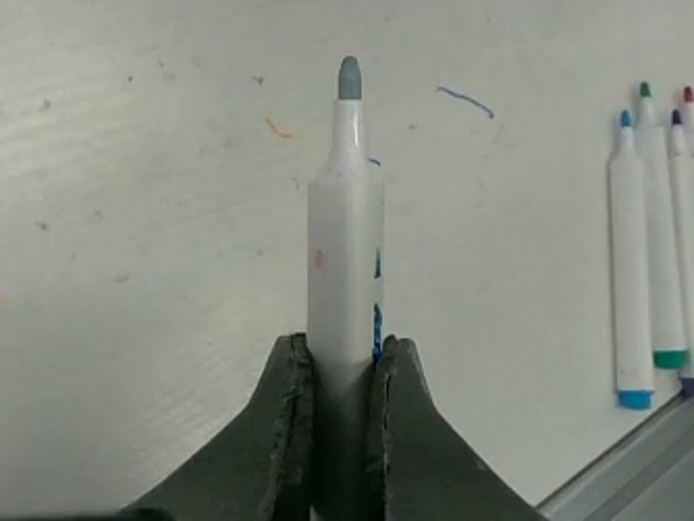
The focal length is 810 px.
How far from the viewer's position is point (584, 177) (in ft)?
0.97

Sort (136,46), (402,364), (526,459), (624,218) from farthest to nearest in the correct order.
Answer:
(624,218) > (526,459) > (136,46) > (402,364)

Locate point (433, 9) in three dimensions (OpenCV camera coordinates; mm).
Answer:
(30, -86, 273)

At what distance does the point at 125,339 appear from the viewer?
21.8cm

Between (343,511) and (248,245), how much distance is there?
4.85 inches

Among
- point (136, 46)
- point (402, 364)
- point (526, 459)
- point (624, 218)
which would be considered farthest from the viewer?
point (624, 218)

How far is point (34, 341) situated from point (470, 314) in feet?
0.43

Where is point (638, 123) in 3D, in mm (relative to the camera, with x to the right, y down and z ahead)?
(115, -54, 310)

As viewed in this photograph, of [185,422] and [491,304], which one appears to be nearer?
[185,422]

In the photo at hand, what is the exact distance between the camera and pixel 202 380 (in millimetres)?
226

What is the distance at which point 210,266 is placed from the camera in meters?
0.23

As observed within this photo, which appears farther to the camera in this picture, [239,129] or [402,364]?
[239,129]

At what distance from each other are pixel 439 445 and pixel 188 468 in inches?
1.14

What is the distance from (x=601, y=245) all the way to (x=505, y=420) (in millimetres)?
77

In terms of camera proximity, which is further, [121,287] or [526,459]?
[526,459]

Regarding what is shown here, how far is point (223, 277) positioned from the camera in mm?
232

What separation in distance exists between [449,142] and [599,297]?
8.2 centimetres

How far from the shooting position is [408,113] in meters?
0.27

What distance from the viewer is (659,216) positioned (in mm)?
299

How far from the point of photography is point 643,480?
0.950 feet

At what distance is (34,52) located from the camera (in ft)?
0.71

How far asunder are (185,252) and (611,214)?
6.38 inches

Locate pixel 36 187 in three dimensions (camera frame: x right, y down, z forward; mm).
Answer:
(-79, -19, 212)
